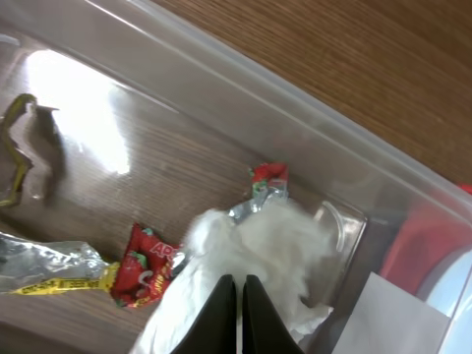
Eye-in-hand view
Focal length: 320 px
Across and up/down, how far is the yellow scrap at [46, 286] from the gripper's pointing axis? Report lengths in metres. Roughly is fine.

0.09 to the left; 0.04 down

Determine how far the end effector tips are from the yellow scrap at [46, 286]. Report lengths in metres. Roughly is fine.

0.11

